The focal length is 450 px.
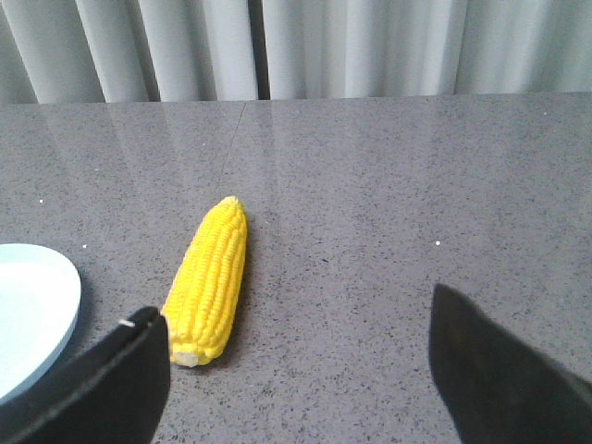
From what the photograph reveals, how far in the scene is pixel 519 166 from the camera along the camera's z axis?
1.685 ft

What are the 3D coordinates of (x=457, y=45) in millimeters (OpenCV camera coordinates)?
(237, -238, 661)

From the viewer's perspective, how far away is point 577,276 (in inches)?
14.94

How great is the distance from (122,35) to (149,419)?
68.7 centimetres

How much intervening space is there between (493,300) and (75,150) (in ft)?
1.719

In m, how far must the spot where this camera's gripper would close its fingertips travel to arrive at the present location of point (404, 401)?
0.216

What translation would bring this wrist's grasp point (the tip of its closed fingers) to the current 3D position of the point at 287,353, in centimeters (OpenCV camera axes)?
(-0.7, 7.2, 21.6)

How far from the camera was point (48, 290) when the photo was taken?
0.387 m

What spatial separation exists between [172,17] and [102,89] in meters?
0.181

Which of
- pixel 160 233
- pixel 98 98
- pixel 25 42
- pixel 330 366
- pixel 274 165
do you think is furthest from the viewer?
pixel 98 98

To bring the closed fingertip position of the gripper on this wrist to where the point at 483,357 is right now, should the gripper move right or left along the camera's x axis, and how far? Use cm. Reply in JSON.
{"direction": "right", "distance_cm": 3.4}

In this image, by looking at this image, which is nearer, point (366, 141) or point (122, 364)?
point (122, 364)

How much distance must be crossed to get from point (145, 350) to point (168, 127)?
57.9cm

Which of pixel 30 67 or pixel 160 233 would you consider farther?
pixel 30 67

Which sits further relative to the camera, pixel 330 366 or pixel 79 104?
pixel 79 104

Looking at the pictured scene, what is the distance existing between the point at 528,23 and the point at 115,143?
1.908 feet

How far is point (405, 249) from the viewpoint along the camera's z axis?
1.364 feet

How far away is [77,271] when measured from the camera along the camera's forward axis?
1.356 ft

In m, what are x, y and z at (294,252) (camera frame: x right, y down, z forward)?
(0.001, 0.038, 0.420)

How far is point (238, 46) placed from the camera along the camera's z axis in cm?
66.3

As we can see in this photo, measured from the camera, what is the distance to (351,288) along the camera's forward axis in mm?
381

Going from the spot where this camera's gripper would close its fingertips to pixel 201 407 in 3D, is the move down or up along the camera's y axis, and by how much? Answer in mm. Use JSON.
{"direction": "down", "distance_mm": 98}

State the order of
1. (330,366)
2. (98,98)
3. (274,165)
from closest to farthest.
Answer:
1. (330,366)
2. (274,165)
3. (98,98)

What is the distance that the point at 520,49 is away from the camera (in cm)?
65.0

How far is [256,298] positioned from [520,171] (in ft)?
1.084

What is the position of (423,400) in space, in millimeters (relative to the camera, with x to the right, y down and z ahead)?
(85, 123, 299)

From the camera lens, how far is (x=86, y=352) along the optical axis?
0.295 ft
